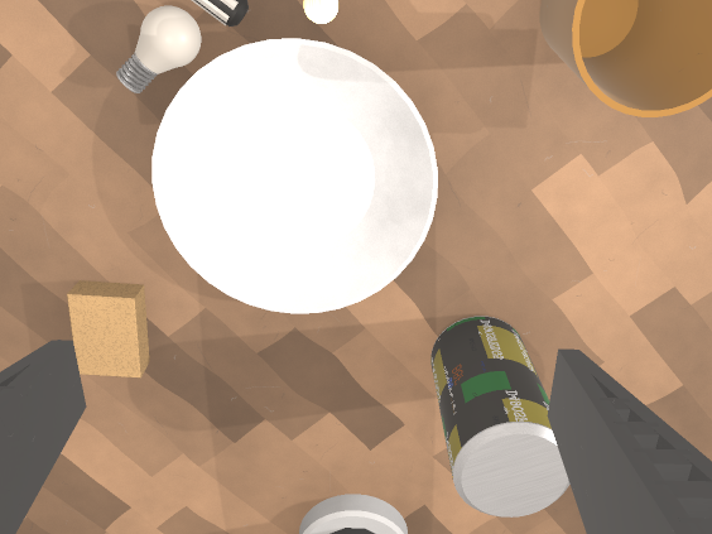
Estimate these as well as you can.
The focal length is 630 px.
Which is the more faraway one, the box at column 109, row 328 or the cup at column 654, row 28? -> the box
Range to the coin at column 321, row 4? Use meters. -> 0.354 meters
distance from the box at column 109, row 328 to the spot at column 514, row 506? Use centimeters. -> 27.5 centimeters
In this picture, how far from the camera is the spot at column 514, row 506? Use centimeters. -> 35.0 centimeters
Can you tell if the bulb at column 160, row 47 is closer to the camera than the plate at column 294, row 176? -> yep
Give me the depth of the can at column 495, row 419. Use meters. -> 0.336 meters
